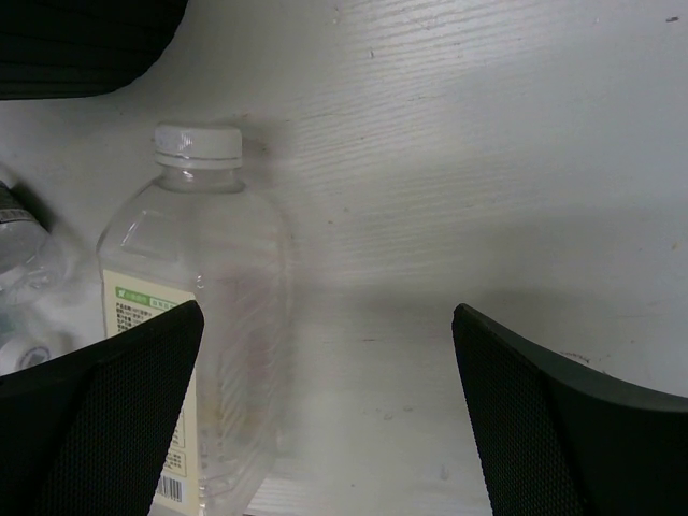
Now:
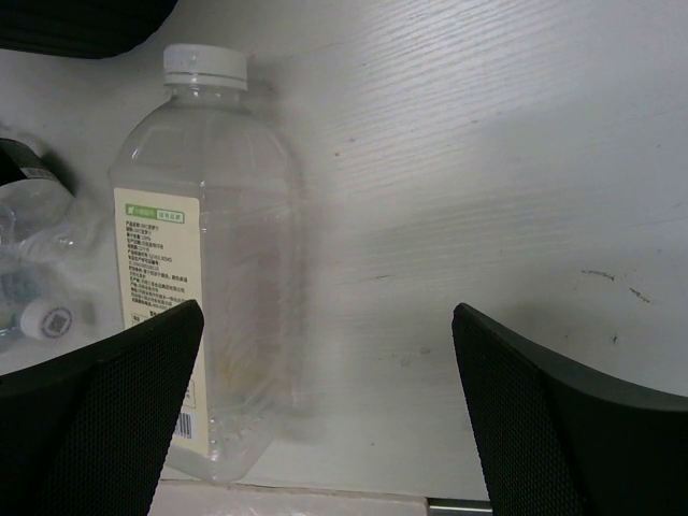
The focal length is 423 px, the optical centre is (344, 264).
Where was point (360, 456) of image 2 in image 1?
[341, 494]
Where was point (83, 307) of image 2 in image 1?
[61, 343]
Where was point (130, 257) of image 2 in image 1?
hidden
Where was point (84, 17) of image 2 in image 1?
[66, 77]
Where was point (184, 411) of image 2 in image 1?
[175, 478]
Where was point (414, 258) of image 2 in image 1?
[403, 326]
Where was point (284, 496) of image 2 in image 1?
out of view
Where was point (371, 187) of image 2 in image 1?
[364, 256]
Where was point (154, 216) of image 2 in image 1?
[147, 303]
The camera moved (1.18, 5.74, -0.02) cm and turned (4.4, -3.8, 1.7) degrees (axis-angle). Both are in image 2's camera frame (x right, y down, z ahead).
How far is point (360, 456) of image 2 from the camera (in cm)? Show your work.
Match in image 1: (341, 494)
Lens distortion: small
Corrected for the turn = (341, 494) rotated by (-4.4, 3.8, -1.7) degrees = (377, 538)
Parallax in y = 538 - 456 = 82 px
Pixels from centre = 538 - 264 = 274 px
Depth = (focal length * move down - pixels from centre * move ahead) / parallax = (423 * 5.74 - 274 * (-0.02)) / 82 = (2428.02 - (-5.48)) / 82 = 2433.5 / 82 = 29.7 cm
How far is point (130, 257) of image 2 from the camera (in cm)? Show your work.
Match in image 1: hidden, so can't triangulate
Depth ~ 20.7 cm
